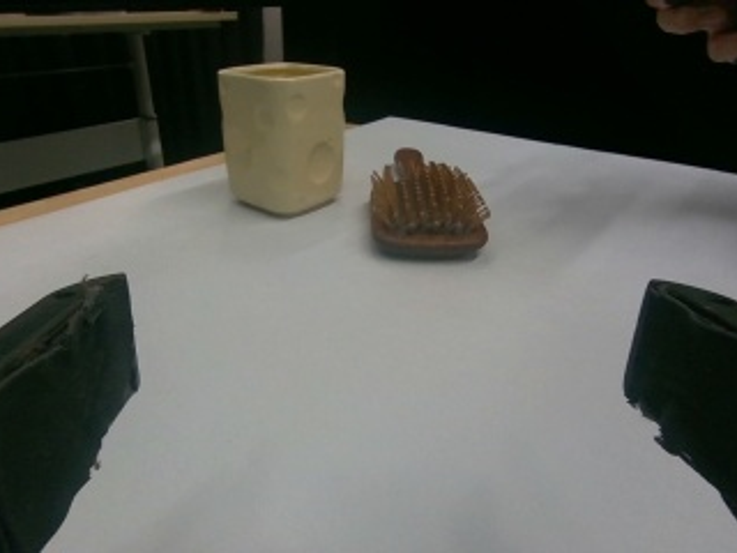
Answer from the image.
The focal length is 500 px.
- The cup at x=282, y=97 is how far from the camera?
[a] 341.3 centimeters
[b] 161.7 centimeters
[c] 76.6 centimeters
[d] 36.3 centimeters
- [d] 36.3 centimeters
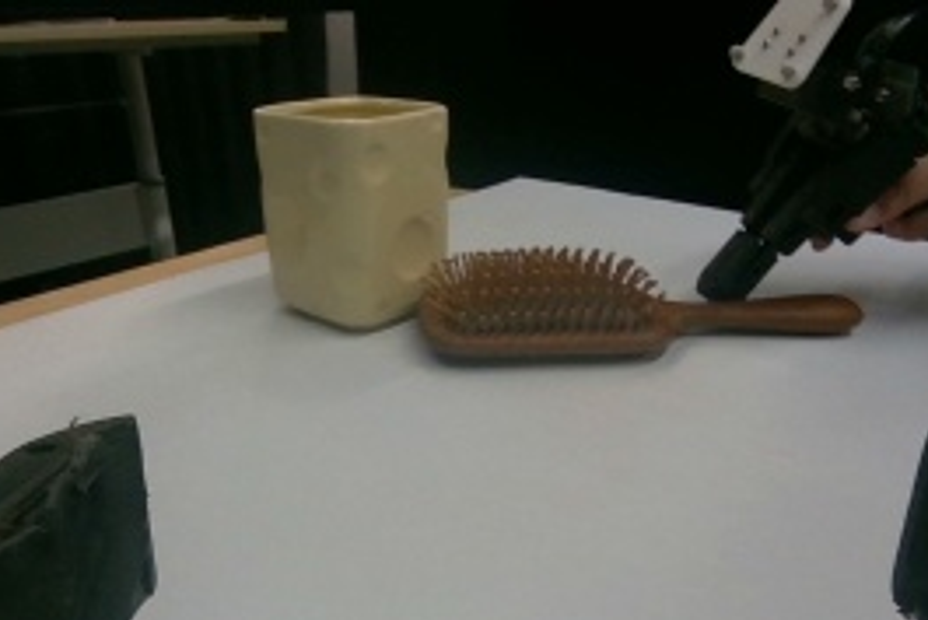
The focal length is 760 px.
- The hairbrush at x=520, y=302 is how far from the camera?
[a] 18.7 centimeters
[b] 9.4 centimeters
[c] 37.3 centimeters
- [c] 37.3 centimeters
